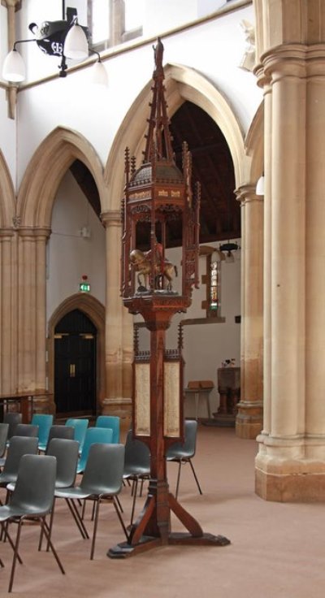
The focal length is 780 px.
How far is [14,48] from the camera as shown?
15.0m

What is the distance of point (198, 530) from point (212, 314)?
11.4 metres

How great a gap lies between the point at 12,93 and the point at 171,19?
3900 mm

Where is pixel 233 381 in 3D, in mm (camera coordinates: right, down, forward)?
(1399, 1623, 15438)

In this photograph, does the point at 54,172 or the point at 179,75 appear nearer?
the point at 179,75

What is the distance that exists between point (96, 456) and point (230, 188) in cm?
1152

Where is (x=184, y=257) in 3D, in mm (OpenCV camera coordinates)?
(168, -308, 5891)

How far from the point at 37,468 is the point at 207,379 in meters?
11.7

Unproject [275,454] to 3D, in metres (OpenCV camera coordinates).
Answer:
(1.02, 1.41, 7.13)

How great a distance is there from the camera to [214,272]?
16922mm

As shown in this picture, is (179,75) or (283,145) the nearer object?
(283,145)

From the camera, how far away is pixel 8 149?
1532 centimetres

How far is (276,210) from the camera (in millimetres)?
7316

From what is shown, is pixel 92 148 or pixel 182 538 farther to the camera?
pixel 92 148

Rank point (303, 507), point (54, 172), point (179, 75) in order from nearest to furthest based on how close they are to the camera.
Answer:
point (303, 507), point (179, 75), point (54, 172)

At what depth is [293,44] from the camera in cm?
733

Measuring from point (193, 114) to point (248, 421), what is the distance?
6481mm

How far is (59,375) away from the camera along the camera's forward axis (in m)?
17.0

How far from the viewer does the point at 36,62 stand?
600 inches

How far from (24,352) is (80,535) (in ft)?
31.0

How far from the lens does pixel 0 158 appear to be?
15.1 metres

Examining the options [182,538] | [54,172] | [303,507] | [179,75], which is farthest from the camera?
[54,172]

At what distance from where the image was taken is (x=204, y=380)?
16.6 metres
